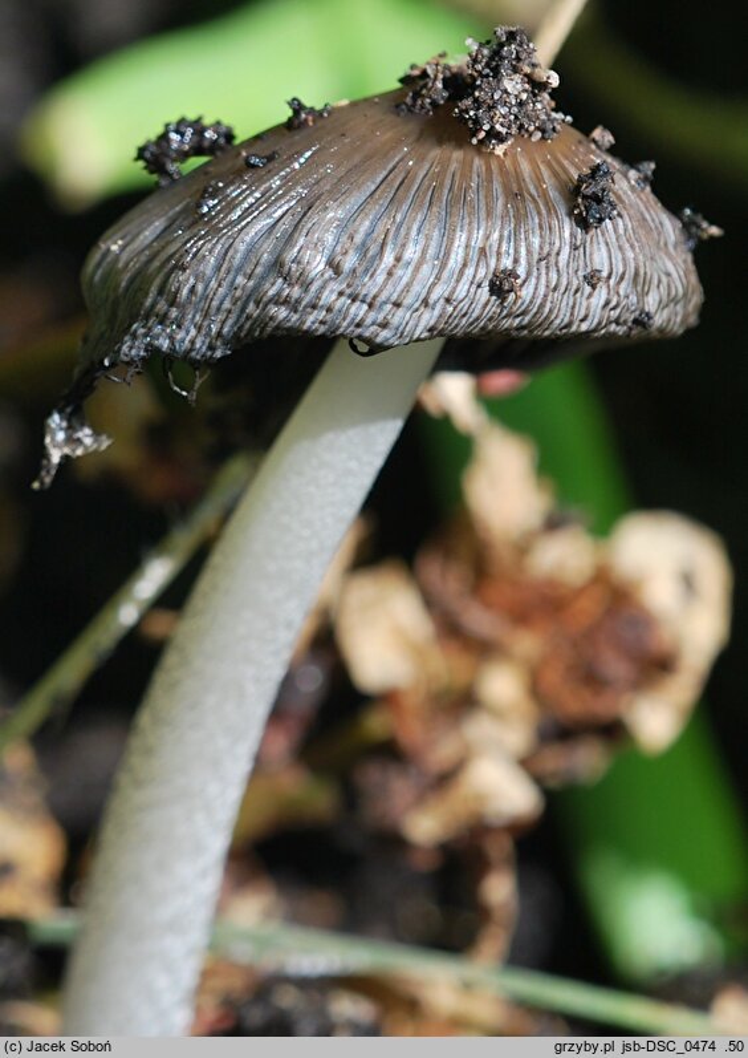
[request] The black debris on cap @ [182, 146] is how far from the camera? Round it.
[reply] about 4 inches
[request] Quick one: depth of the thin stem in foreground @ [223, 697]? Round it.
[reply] about 4 inches
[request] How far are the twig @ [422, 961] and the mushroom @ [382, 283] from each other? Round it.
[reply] about 2 inches
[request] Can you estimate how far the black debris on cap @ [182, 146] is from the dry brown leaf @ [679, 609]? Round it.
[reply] about 2 inches
